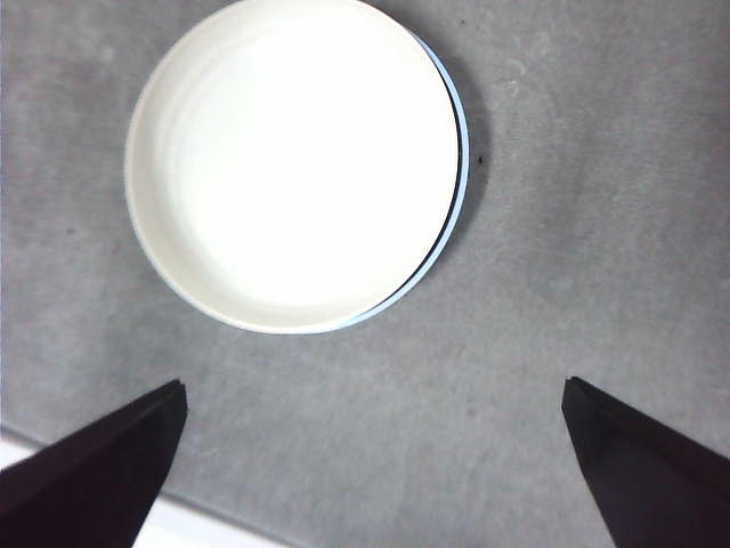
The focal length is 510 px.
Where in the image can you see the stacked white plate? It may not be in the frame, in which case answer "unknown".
295,160
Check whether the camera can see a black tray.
no
